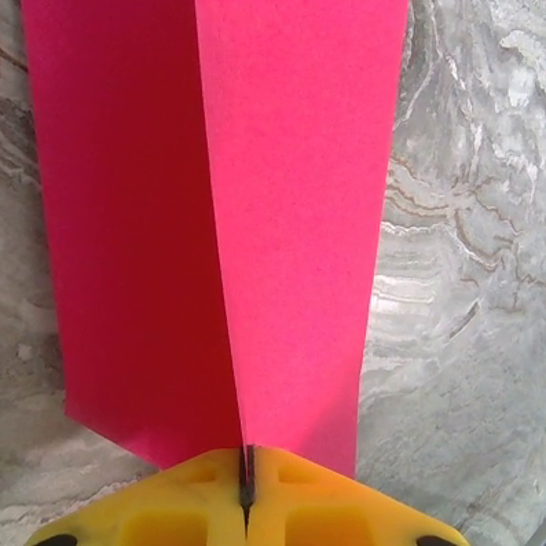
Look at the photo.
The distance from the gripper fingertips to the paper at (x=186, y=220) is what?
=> 4.6 centimeters.
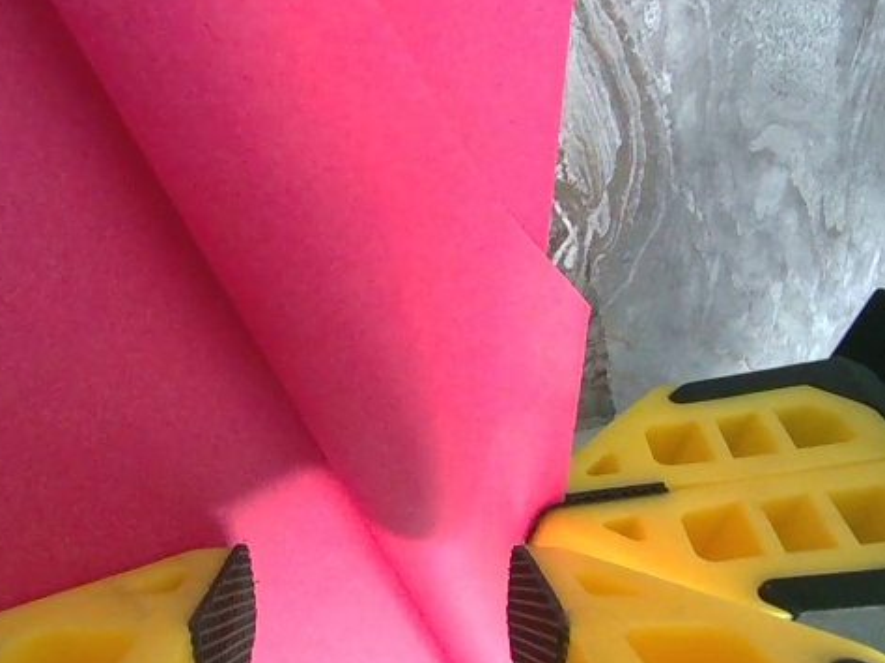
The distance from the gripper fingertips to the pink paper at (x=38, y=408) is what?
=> 4.8 centimeters.
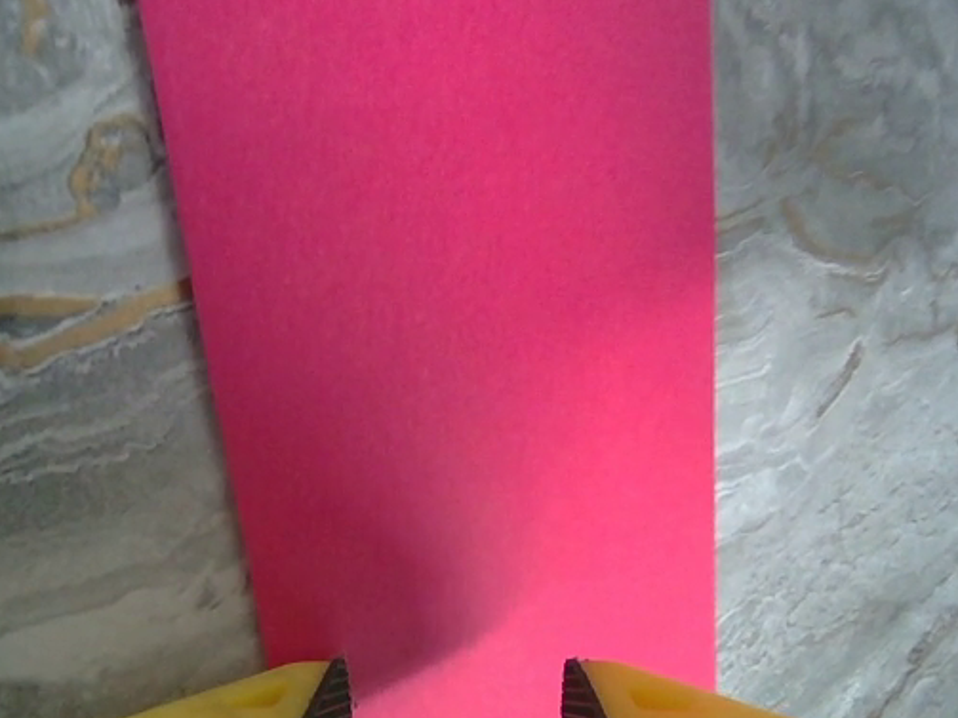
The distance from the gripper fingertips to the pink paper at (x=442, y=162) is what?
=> 6.7 centimeters.
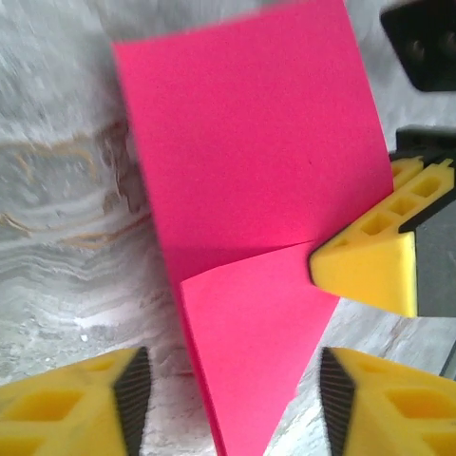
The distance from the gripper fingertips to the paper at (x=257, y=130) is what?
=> 9.0 centimeters.
